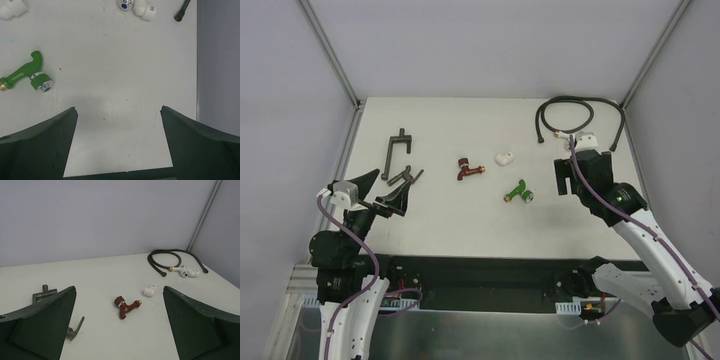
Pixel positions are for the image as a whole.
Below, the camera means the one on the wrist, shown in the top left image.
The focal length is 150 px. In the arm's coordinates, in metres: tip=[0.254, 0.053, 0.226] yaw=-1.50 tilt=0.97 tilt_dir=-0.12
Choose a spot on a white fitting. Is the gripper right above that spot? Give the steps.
White fitting: at (145, 10)
Going straight down, the gripper lands at: (96, 104)
Error right in the picture ≈ 0.119 m
Error up in the picture ≈ 0.237 m
Picture right, in the arm's axes = (cos(yaw), sin(yaw)) = (cos(-1.50), sin(-1.50)) = (0.071, -0.997)
Picture up, in the arm's axes = (-sin(yaw), cos(yaw)) = (0.997, 0.071)
Move = error right · picture right + error up · picture up = 0.119 · (0.071, -0.997) + 0.237 · (0.997, 0.071) = (0.245, -0.102) m
Target = tip + move = (0.254, 0.053) + (0.245, -0.102) = (0.499, -0.049) m
Length of the move = √(0.245² + (-0.102)²) = 0.265 m
Lined up (within 0.02 m)? 0.265 ≥ 0.02, so no
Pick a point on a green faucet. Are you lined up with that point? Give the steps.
Green faucet: at (24, 73)
Going straight down, the gripper lands at: (96, 104)
Error right in the picture ≈ -0.150 m
Error up in the picture ≈ 0.066 m
Picture right, in the arm's axes = (cos(yaw), sin(yaw)) = (cos(-1.50), sin(-1.50)) = (0.071, -0.997)
Picture up, in the arm's axes = (-sin(yaw), cos(yaw)) = (0.997, 0.071)
Move = error right · picture right + error up · picture up = -0.150 · (0.071, -0.997) + 0.066 · (0.997, 0.071) = (0.055, 0.154) m
Target = tip + move = (0.254, 0.053) + (0.055, 0.154) = (0.309, 0.207) m
Length of the move = √(0.055² + 0.154²) = 0.164 m
Lined up (within 0.02 m)? 0.164 ≥ 0.02, so no
